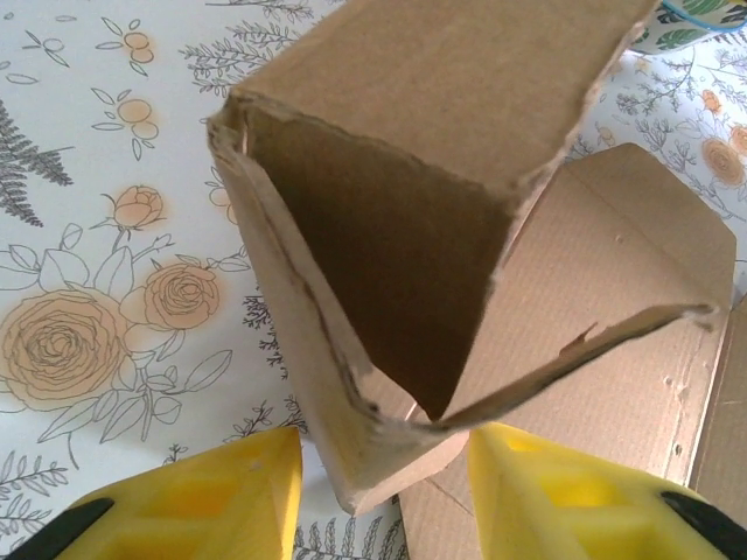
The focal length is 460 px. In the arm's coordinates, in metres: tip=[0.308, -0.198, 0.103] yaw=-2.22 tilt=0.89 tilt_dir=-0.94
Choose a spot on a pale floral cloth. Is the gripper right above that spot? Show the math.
Pale floral cloth: pixel (141, 362)
Spot straight below the gripper: (311, 457)
Error right in the picture ~ -0.061 m
Error up in the picture ~ 0.031 m
Picture right, in the arm's axes = (cos(yaw), sin(yaw)) = (cos(-2.22), sin(-2.22)) = (-0.605, -0.797)
Picture up, in the arm's axes = (-sin(yaw), cos(yaw)) = (0.797, -0.605)
Move = error right * picture right + error up * picture up = -0.061 * (-0.605, -0.797) + 0.031 * (0.797, -0.605) = (0.062, 0.030) m
Goal = tip + move = (0.308, -0.198) + (0.062, 0.030) = (0.370, -0.168) m
Distance to move = sqrt(0.062**2 + 0.030**2) = 0.069 m
Lined up (within 0.02 m)? 0.069 >= 0.02, so no
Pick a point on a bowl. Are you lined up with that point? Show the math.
Bowl: pixel (681, 23)
Spot straight below the gripper: (311, 457)
Error right in the picture ~ 0.198 m
Error up in the picture ~ 0.236 m
Picture right, in the arm's axes = (cos(yaw), sin(yaw)) = (cos(-2.22), sin(-2.22)) = (-0.605, -0.797)
Picture up, in the arm's axes = (-sin(yaw), cos(yaw)) = (0.797, -0.605)
Move = error right * picture right + error up * picture up = 0.198 * (-0.605, -0.797) + 0.236 * (0.797, -0.605) = (0.068, -0.301) m
Goal = tip + move = (0.308, -0.198) + (0.068, -0.301) = (0.376, -0.499) m
Distance to move = sqrt(0.068**2 + (-0.301)**2) = 0.309 m
Lined up (within 0.02 m)? 0.309 >= 0.02, so no
